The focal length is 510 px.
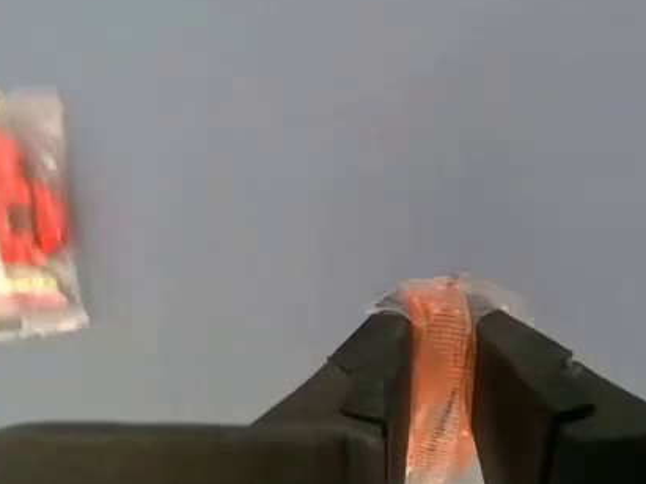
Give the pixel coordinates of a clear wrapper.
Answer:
(439, 384)

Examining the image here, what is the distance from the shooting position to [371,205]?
155mm

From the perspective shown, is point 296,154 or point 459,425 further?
point 296,154

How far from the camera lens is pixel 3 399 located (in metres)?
0.179

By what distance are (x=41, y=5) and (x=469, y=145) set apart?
0.449 feet

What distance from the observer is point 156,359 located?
0.557ft

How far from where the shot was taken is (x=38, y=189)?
16.6 centimetres

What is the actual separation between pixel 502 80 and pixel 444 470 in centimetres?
10.8

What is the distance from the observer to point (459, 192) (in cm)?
15.0

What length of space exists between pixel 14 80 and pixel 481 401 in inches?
6.56

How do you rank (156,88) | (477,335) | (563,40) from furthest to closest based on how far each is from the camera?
(156,88) → (563,40) → (477,335)

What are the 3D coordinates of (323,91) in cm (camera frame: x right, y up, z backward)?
(0.0, 4.5, -15.4)

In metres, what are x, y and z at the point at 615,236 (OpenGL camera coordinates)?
(0.088, 0.002, -0.144)

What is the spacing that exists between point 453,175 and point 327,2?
0.208 ft

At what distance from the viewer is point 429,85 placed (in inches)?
5.85

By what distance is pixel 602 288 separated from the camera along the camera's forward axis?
14.6 cm

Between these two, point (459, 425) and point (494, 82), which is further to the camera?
point (494, 82)

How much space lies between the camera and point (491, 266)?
0.494ft
